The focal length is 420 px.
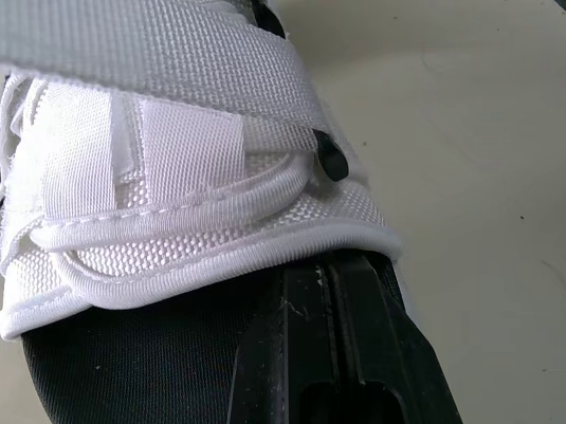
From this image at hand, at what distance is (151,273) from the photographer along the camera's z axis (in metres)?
0.077

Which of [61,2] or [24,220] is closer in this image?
[61,2]

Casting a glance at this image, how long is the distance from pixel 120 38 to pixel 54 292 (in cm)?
5.4

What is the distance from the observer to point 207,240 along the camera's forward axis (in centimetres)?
7.6

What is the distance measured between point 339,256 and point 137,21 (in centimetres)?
5.1

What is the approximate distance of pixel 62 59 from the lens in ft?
0.210

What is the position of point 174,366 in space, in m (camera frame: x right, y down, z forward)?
(-0.023, 0.032, 0.086)

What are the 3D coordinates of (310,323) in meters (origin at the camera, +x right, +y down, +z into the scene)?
(0.004, 0.017, 0.063)

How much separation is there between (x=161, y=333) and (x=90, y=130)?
0.045 meters

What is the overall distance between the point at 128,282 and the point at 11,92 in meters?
0.080

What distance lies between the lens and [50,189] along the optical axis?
3.34 inches

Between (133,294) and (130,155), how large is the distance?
0.026 metres

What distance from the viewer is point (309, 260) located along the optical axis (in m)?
0.076

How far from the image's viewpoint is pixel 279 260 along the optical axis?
0.075 m

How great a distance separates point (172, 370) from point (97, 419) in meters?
0.017

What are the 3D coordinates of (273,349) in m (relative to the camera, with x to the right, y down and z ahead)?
(-0.001, 0.020, 0.061)

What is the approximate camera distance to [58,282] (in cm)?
8.7

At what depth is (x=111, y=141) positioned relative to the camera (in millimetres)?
82

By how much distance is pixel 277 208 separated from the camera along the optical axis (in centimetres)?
7.7
